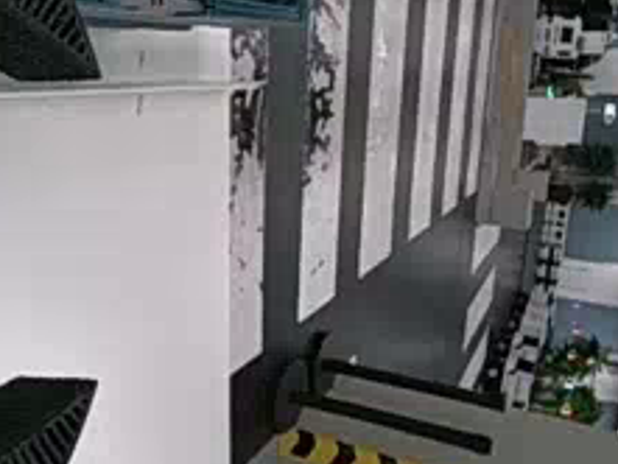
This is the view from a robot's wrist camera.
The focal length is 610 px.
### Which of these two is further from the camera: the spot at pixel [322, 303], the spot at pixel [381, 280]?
The spot at pixel [381, 280]

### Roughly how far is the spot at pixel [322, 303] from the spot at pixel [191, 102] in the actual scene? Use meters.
2.41m

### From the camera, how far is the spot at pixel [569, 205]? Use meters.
13.84m

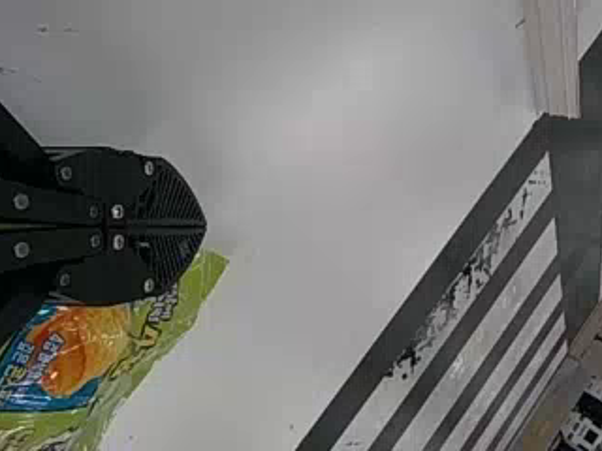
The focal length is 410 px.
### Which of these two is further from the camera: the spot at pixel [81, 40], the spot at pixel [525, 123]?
The spot at pixel [525, 123]

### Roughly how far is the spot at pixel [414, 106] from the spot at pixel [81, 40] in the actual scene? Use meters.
0.24m

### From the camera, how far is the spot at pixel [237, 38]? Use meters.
0.23m

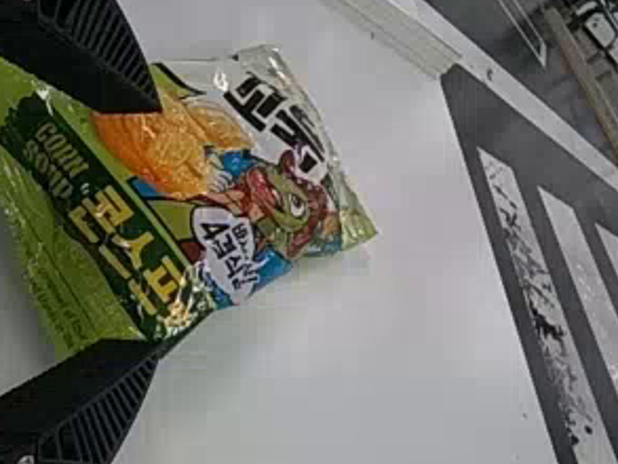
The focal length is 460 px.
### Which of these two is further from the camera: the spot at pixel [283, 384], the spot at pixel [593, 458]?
The spot at pixel [593, 458]

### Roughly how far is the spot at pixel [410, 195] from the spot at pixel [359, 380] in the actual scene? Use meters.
0.21m

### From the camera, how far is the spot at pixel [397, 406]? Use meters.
0.32m

